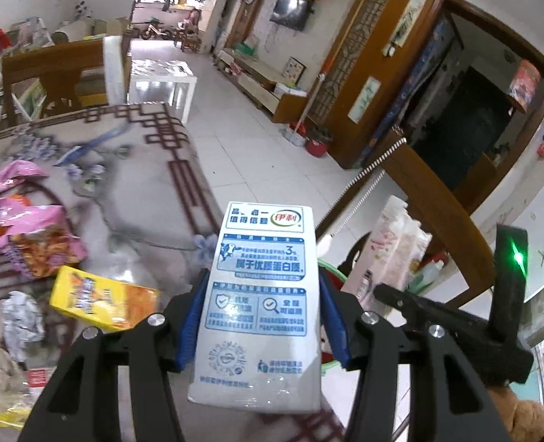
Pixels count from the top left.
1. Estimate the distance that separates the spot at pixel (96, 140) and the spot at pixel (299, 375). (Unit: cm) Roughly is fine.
53
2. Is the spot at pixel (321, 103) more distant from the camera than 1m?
yes
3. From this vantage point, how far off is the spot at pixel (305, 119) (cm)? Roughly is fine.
232
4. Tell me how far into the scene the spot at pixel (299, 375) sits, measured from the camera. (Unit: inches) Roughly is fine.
3
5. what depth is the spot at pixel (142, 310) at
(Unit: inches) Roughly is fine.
8
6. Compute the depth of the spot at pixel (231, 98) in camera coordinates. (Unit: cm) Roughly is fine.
253
